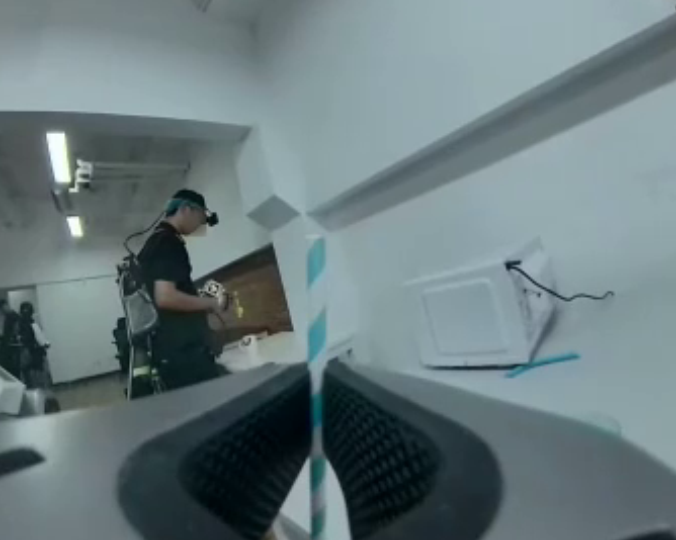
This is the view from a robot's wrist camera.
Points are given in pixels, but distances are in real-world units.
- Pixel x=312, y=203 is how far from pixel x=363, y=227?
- Around 0.33 meters
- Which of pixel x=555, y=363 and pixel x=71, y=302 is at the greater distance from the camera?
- Pixel x=71, y=302
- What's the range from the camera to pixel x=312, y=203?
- Around 1.76 meters
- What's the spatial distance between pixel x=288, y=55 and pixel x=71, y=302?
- Around 5.83 meters
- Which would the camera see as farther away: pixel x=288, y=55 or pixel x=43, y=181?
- Pixel x=43, y=181
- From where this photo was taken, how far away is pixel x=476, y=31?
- Around 0.90 meters
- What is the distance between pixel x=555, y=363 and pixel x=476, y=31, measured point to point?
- Around 1.15 meters
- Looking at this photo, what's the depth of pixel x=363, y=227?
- Around 1.74 meters
